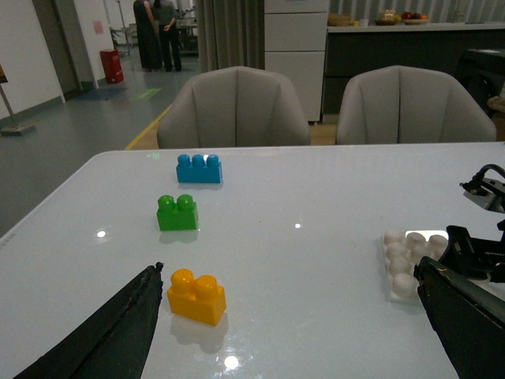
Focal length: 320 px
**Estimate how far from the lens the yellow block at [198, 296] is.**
That's 36.6 centimeters.

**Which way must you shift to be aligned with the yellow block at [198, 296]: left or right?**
For the yellow block at [198, 296], it's left.

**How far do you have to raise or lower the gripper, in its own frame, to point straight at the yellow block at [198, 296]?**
That's 21.7 centimeters down, gripper frame.

